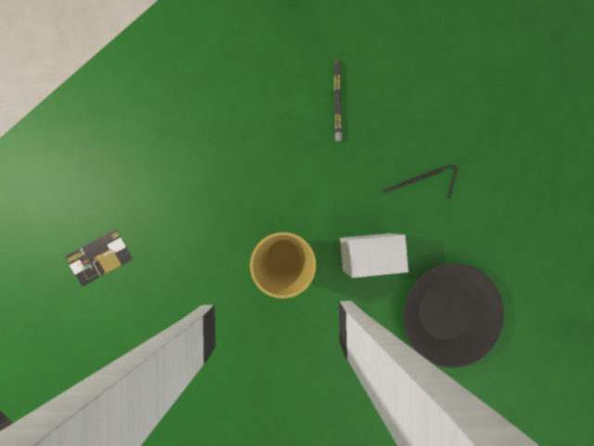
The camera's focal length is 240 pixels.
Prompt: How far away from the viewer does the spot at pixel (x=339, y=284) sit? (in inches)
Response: 15.7 in

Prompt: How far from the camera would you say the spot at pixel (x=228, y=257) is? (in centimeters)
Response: 38.8 cm

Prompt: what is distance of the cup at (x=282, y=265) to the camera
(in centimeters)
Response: 38.9 cm

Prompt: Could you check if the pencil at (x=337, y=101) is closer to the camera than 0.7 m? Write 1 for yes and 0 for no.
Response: 1

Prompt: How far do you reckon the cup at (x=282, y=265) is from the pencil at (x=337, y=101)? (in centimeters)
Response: 27.6 cm

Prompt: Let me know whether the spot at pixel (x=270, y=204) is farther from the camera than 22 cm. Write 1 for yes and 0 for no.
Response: 1

